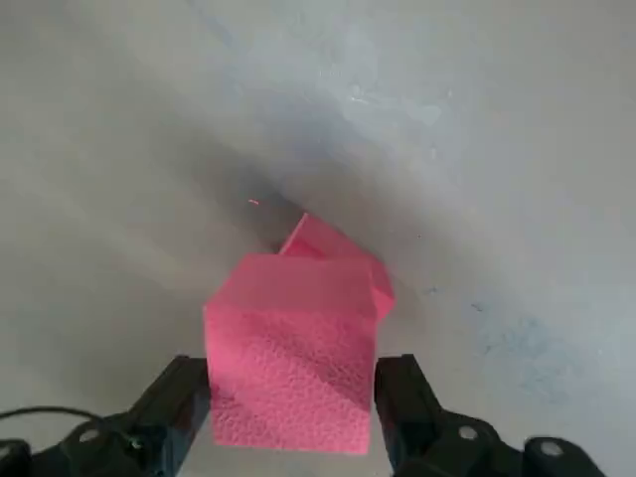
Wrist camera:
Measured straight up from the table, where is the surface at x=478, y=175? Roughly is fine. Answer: Approx. 0 cm.
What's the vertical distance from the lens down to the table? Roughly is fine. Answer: Approx. 24 cm.
